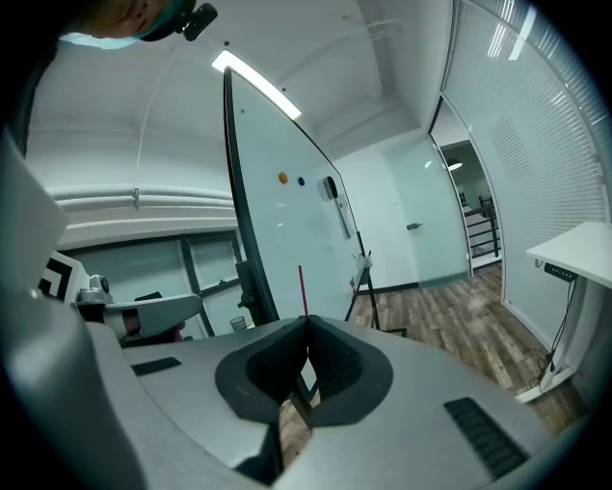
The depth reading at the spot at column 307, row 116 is 2.20 m.
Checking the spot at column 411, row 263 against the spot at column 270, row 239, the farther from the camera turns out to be the spot at column 411, row 263.
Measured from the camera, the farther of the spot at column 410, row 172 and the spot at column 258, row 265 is the spot at column 410, row 172.
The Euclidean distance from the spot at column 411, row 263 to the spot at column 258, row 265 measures 2.54 m.
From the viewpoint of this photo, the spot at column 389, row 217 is 2.12 m away.
